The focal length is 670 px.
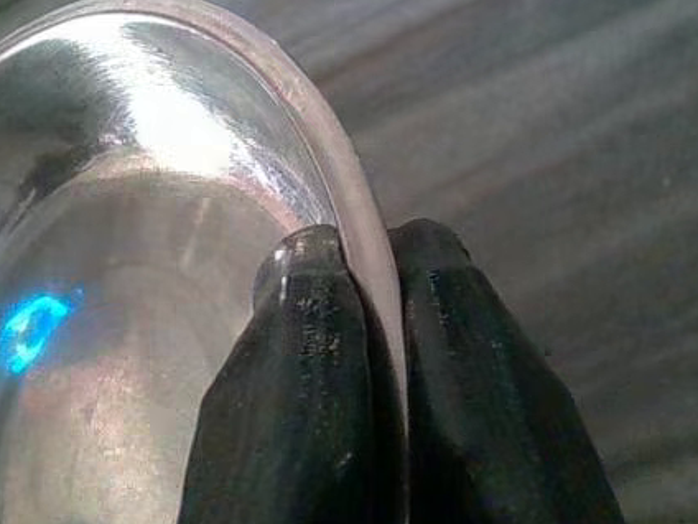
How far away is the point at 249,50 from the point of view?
104 millimetres

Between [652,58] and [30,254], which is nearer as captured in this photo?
[652,58]

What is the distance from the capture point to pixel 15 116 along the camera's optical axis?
0.503 ft

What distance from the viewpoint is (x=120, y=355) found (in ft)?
0.478

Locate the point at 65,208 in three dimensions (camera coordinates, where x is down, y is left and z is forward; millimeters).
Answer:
(-14, 72, 167)

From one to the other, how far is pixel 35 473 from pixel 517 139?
0.421 feet

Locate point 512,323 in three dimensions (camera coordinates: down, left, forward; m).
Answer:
(0.006, -0.017, 0.072)

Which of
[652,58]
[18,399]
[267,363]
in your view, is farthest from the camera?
[18,399]

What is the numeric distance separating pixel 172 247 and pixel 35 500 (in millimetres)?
63

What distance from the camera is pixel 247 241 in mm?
134

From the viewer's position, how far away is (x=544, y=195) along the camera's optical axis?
0.126m

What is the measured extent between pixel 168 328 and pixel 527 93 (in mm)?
92

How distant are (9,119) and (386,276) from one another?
120 mm

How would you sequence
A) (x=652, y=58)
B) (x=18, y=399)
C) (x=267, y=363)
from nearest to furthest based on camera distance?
(x=267, y=363), (x=652, y=58), (x=18, y=399)

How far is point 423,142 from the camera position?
0.465 feet

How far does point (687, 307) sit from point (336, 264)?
0.058m

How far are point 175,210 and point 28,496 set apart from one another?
0.234 ft

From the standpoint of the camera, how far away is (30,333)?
165 millimetres

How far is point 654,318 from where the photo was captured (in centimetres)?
10.3

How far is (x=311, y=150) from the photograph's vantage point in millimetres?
89

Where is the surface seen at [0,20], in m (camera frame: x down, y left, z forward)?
(-0.133, 0.192, 0.352)

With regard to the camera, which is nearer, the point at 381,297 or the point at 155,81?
the point at 381,297
